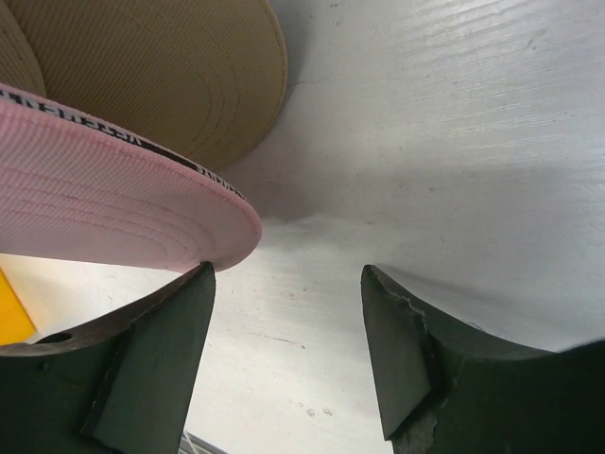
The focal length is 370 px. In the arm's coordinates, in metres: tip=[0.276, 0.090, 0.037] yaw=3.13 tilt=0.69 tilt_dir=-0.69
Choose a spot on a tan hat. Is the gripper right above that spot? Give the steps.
Tan hat: pixel (161, 77)
Spot straight below the gripper: (319, 247)
Gap right in the picture ~ -0.028 m
Gap up in the picture ~ 0.074 m
Picture right, in the arm's axes = (cos(yaw), sin(yaw)) = (cos(3.13), sin(3.13)) = (-1.000, 0.012)
Picture up, in the arm's axes = (-sin(yaw), cos(yaw)) = (-0.012, -1.000)
Move = gap right * picture right + gap up * picture up = -0.028 * (-1.000, 0.012) + 0.074 * (-0.012, -1.000) = (0.027, -0.074) m
Goal = tip + move = (0.276, 0.090) + (0.027, -0.074) = (0.303, 0.016) m
Length of the move = sqrt(0.027**2 + (-0.074)**2) = 0.079 m
Lined up (within 0.02 m)? 0.079 >= 0.02, so no
